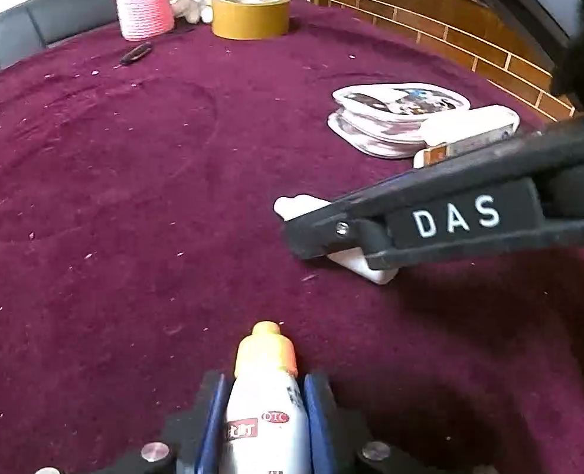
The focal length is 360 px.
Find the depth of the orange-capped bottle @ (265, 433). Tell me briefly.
3.5 in, roughly.

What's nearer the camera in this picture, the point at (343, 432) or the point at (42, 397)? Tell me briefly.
The point at (343, 432) is closer.

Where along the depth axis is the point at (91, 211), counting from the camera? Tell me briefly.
It's 7.3 in away.

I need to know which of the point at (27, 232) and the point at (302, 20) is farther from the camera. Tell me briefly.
Probably the point at (302, 20).

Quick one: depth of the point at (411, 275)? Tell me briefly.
The depth is 6.5 in.

